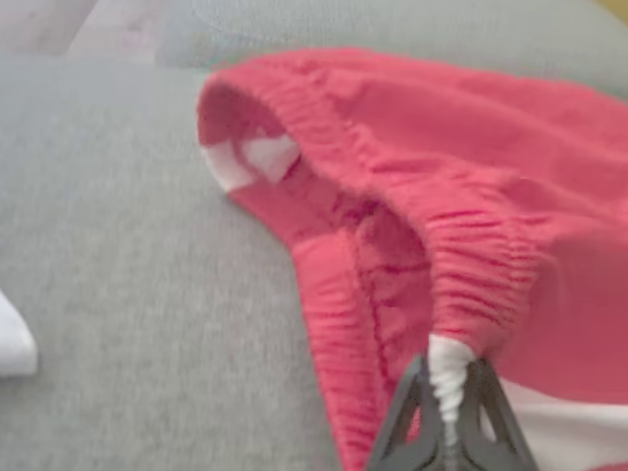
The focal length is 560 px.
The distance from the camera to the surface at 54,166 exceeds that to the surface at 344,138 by 2in.
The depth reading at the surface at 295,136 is 7in.
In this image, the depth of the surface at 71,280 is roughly 7in.
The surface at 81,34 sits 54in from the camera.
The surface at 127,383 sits 6in from the camera.
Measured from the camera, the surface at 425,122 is 8in away.
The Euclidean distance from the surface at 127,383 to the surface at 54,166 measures 4in.
